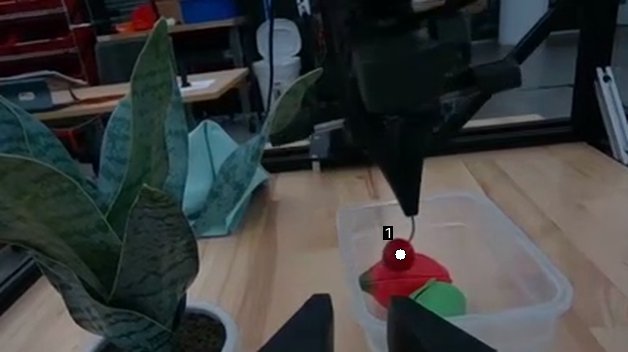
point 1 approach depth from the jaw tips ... 25.8 cm
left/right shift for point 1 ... Right: 5.3 cm
